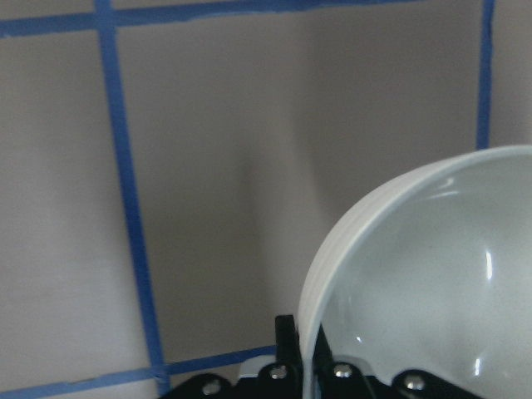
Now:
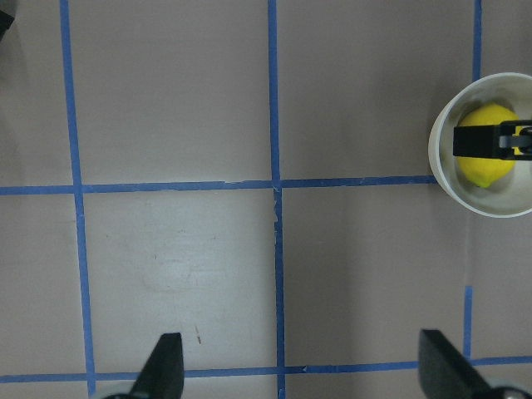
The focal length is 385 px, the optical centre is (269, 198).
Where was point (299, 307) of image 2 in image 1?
out of view
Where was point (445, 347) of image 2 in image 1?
on the gripper
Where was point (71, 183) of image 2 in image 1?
out of view
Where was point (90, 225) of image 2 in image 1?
out of view
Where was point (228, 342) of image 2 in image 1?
out of view
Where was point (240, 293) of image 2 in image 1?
out of view
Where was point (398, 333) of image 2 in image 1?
out of view
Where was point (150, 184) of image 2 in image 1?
out of view
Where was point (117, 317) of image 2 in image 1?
out of view
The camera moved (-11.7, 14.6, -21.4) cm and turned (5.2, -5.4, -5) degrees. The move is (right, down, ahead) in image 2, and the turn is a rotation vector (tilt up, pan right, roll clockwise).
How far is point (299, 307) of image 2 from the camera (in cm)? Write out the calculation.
Match in image 1: out of view, so can't triangulate
Estimated depth: about 48.4 cm
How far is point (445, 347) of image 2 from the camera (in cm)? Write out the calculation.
Match in image 1: it moves with the camera, so can't triangulate
Estimated depth: about 12.8 cm
